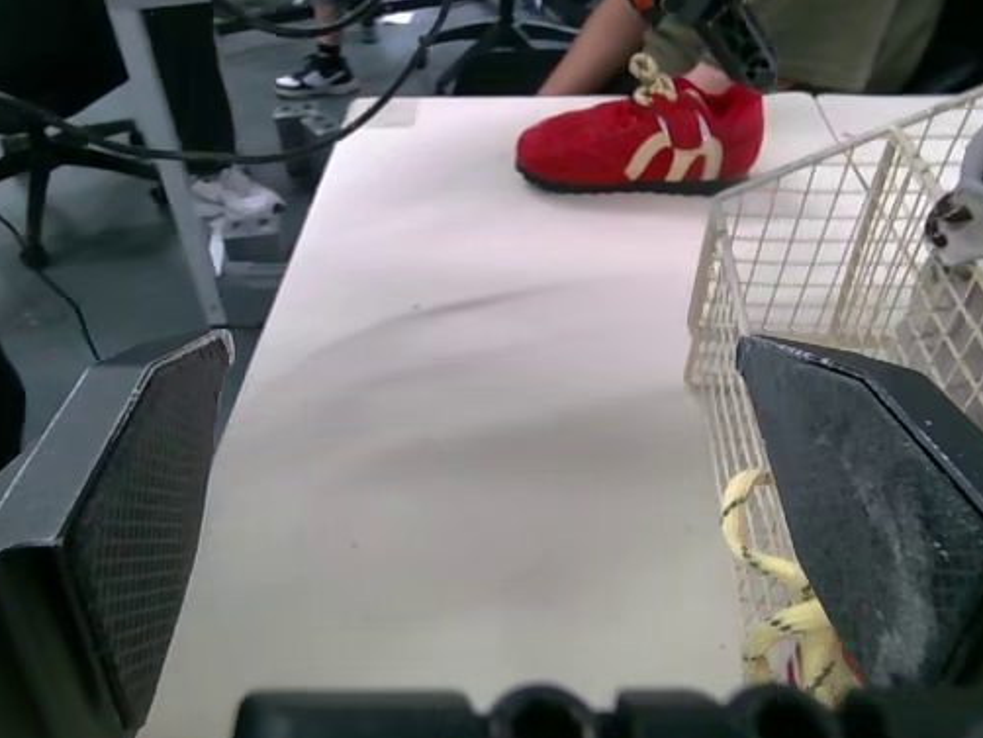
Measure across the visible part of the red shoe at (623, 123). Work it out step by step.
Actual size ≈ 14.1 cm
Edge pixels: (543, 122), (763, 126)
Size in pixels = √((763 − 543)² + (126 − 122)²) = 220 px
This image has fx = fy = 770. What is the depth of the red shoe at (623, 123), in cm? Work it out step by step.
Distance from the camera = focal length × actual size ÷ size in pixels = 770 × 14.1 ÷ 220 = 49.4 cm
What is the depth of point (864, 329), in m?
0.361
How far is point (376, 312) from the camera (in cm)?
43.3
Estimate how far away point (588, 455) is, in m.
0.340
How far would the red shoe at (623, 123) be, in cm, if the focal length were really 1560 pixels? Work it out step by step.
Distance from the camera = focal length × actual size ÷ size in pixels = 1560 × 14.1 ÷ 220 = 100.0 cm
